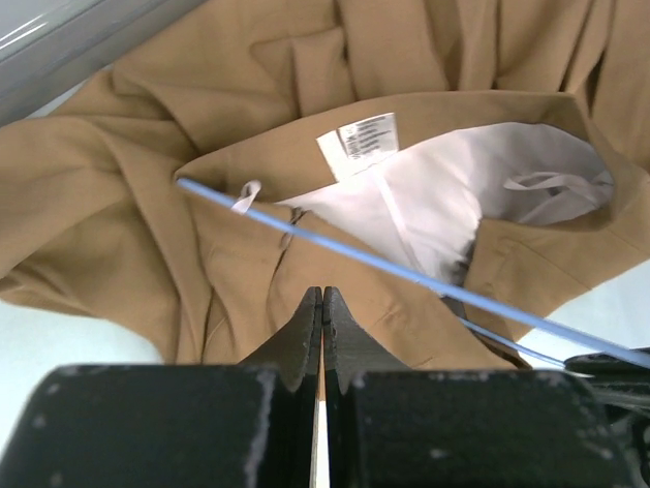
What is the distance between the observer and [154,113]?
0.761 feet

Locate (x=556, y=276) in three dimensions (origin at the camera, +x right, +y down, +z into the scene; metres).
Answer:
(0.173, 0.024, 0.299)

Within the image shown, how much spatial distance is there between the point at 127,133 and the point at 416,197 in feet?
0.557

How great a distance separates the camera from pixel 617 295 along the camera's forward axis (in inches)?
13.95

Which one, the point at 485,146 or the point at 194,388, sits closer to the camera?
the point at 194,388

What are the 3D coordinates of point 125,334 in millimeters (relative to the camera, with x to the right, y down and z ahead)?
(-127, 57, 255)

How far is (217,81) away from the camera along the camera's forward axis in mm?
247

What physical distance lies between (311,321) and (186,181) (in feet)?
0.478

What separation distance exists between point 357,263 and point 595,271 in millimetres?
196

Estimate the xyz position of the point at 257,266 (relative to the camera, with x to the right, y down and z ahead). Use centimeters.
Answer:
(-4.0, 1.3, 24.2)

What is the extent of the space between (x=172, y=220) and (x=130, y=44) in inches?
4.17

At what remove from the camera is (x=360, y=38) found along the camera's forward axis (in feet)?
0.810

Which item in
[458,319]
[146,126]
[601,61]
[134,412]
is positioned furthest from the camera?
[601,61]

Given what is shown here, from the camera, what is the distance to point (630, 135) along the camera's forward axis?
0.951ft

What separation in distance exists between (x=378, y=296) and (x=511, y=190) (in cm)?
11.6

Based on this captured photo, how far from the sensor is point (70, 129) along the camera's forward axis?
197 mm

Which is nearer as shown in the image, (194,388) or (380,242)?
(194,388)

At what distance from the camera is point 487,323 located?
10.69 inches

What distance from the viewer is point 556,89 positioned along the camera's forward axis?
27.2 centimetres

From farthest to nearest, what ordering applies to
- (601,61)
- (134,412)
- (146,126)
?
(601,61)
(146,126)
(134,412)

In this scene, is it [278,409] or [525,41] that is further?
[525,41]

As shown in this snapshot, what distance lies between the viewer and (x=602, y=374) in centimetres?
17.1

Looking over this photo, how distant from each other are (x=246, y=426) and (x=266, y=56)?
0.858 ft
